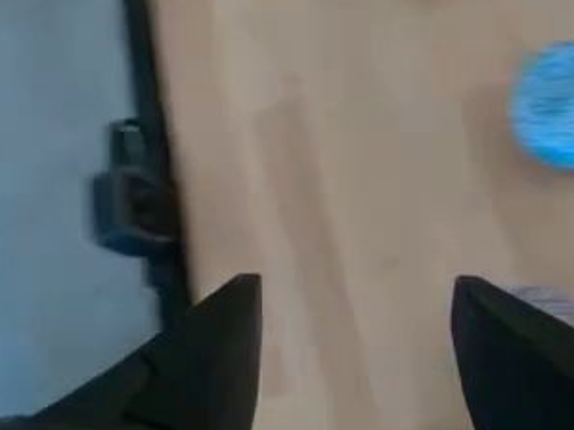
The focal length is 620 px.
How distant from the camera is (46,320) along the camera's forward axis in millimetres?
1442

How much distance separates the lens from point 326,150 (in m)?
0.39

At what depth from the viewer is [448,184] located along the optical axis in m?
0.35

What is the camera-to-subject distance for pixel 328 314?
36.0cm

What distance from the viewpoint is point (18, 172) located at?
1.61 metres

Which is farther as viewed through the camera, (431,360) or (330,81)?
(330,81)

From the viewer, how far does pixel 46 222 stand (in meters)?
1.52

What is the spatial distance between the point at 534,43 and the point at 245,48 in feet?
0.63

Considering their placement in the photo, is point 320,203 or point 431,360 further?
point 320,203

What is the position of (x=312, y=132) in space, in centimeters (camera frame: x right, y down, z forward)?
(1.7, -5.3, 39.6)

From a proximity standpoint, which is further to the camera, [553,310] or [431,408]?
[431,408]

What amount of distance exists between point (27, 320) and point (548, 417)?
5.063 ft

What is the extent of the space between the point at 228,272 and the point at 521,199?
18.0cm

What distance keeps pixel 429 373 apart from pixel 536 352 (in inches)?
10.48

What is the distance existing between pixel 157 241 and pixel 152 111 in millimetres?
113

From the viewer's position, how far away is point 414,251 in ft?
1.15

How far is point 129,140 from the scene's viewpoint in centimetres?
41.8

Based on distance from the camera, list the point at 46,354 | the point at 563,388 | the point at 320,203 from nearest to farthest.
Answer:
the point at 563,388
the point at 320,203
the point at 46,354

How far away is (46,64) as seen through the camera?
1.68 metres

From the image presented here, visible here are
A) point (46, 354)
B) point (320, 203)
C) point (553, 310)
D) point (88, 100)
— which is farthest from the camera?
point (88, 100)

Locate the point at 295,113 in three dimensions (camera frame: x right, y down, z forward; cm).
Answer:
(0.6, -6.6, 40.5)

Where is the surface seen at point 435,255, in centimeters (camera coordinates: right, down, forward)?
(8.3, 2.2, 34.5)

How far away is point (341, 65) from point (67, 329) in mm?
1193
